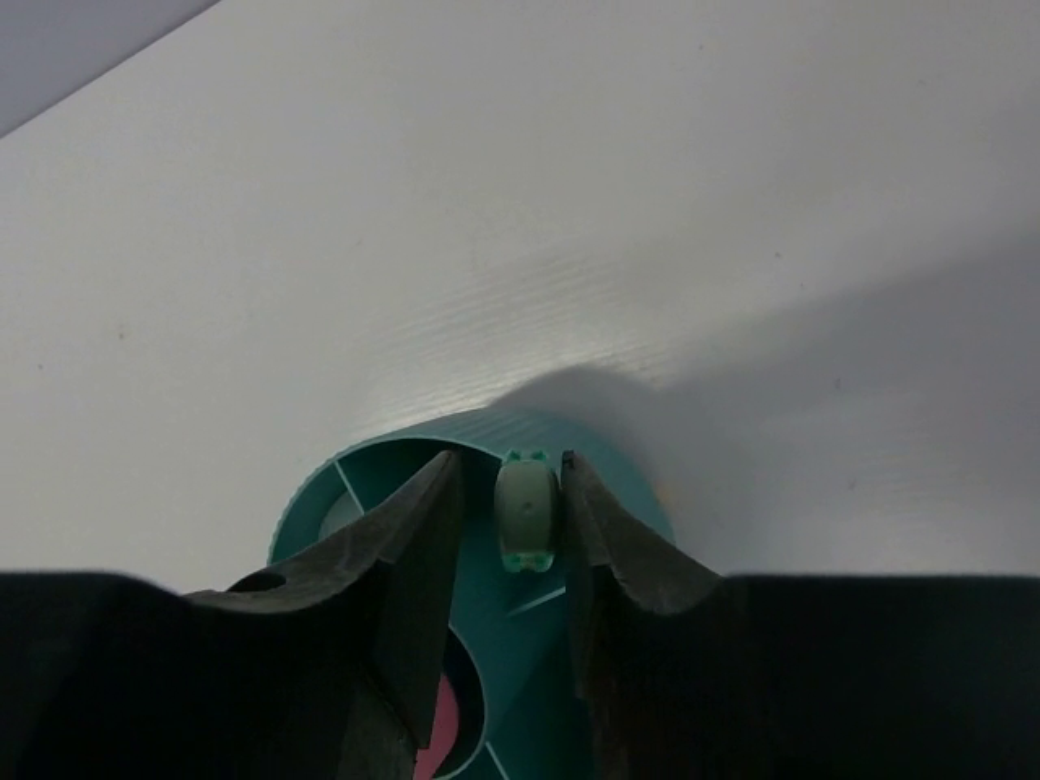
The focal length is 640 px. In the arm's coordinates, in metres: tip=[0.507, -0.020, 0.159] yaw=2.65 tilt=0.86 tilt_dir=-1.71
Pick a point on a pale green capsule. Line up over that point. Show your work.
Pale green capsule: pixel (525, 511)
Where the gripper would land: (642, 406)
Offset right in the picture ≈ 0.010 m (measured parallel to the ground, though from here the point appears left of the landing spot)
Offset up in the picture ≈ -0.005 m
Picture right, in the arm's axes = (cos(yaw), sin(yaw)) = (cos(2.65), sin(2.65)) = (-0.882, 0.472)
Picture up, in the arm's axes = (-sin(yaw), cos(yaw)) = (-0.472, -0.882)
Move = offset right × picture right + offset up × picture up = 0.010 × (-0.882, 0.472) + (-0.005) × (-0.472, -0.882) = (-0.006, 0.009) m
Target = tip + move = (0.507, -0.020) + (-0.006, 0.009) = (0.501, -0.011) m
Length of the move = √((-0.006)² + 0.009²) = 0.011 m
Lined up before the move (within 0.02 m)? 0.011 < 0.02, so yes
